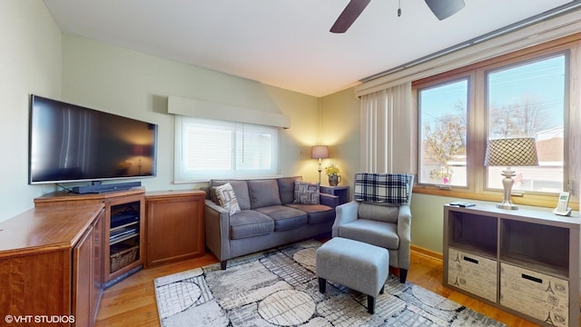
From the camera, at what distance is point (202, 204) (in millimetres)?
2730

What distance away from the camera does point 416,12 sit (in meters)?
1.91

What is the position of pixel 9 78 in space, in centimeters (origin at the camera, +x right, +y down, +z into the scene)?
(-167, -50, 133)

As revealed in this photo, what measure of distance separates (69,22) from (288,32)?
205 cm

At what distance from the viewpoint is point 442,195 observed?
8.81 ft

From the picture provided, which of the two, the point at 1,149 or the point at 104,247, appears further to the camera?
the point at 104,247

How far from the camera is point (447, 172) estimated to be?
2734mm

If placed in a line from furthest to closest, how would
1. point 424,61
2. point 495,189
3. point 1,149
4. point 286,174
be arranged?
1. point 286,174
2. point 424,61
3. point 495,189
4. point 1,149

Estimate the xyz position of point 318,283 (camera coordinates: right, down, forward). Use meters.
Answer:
(0.26, 1.12, 2.10)

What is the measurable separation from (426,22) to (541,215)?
1855 millimetres

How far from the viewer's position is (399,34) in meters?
2.25

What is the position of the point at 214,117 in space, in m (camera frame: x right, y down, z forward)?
(-1.06, -0.64, 3.14)

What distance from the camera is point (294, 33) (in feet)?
7.35

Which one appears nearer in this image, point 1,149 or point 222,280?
point 1,149

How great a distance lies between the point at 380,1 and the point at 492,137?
72.0 inches

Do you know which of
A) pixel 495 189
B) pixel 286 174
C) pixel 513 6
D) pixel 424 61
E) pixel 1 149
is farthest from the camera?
pixel 286 174

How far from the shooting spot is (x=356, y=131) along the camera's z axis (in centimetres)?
370

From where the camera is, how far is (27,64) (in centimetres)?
156

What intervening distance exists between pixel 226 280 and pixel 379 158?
2533 mm

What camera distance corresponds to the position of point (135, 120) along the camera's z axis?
241cm

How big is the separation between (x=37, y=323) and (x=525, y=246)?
10.9ft

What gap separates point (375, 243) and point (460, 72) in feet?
7.14

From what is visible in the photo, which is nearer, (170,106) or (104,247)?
(104,247)
